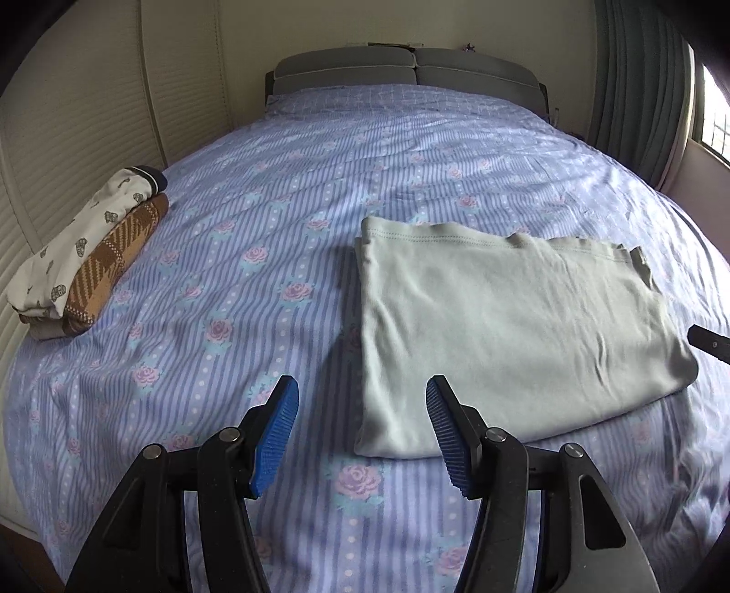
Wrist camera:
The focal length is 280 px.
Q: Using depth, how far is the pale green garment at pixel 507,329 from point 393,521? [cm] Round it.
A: about 14 centimeters
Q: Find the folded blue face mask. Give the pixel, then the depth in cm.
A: not in view
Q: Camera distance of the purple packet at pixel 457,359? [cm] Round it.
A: not in the image
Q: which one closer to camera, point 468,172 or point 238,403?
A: point 238,403
